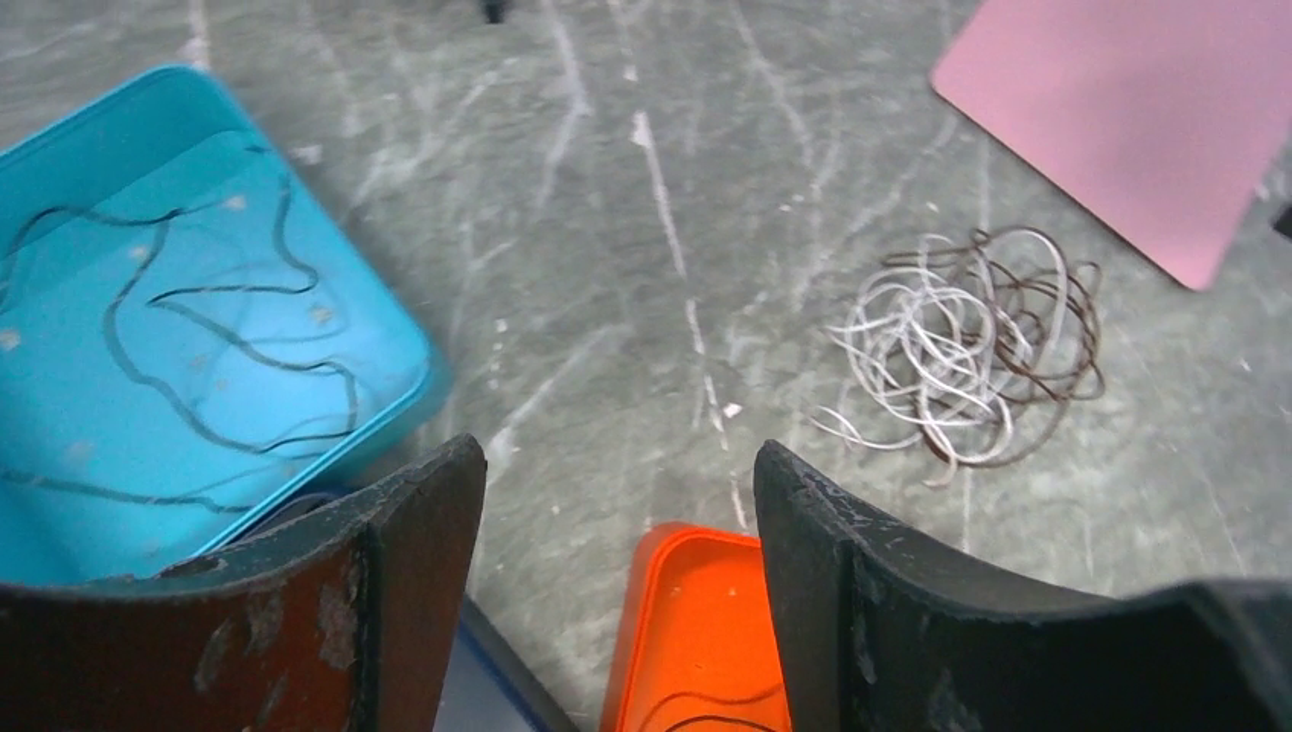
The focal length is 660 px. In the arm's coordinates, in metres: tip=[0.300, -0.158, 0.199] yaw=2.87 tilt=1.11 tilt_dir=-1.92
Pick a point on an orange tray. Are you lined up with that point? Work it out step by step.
Orange tray: at (697, 662)
Spot straight below the gripper: (571, 484)
Gap right in the picture: about 0.064 m
Gap up in the picture: about -0.086 m
Picture right, in the arm's axes = (cos(yaw), sin(yaw)) = (cos(2.87), sin(2.87)) = (-0.963, 0.268)
Picture up, in the arm's axes = (-sin(yaw), cos(yaw)) = (-0.268, -0.963)
Move = gap right * picture right + gap up * picture up = 0.064 * (-0.963, 0.268) + (-0.086) * (-0.268, -0.963) = (-0.039, 0.100) m
Goal = tip + move = (0.300, -0.158) + (-0.039, 0.100) = (0.261, -0.058) m
Length of the move = sqrt((-0.039)^2 + 0.100^2) = 0.107 m
Lined up (within 0.02 m)? 0.107 >= 0.02, so no
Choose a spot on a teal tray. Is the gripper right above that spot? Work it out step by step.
Teal tray: at (221, 365)
Spot straight below the gripper: (571, 484)
Gap right in the picture: about -0.171 m
Gap up in the picture: about 0.052 m
Picture right, in the arm's axes = (cos(yaw), sin(yaw)) = (cos(2.87), sin(2.87)) = (-0.963, 0.268)
Picture up, in the arm's axes = (-sin(yaw), cos(yaw)) = (-0.268, -0.963)
Move = gap right * picture right + gap up * picture up = -0.171 * (-0.963, 0.268) + 0.052 * (-0.268, -0.963) = (0.151, -0.096) m
Goal = tip + move = (0.300, -0.158) + (0.151, -0.096) = (0.451, -0.254) m
Length of the move = sqrt(0.151^2 + (-0.096)^2) = 0.179 m
Lined up (within 0.02 m)? 0.179 >= 0.02, so no
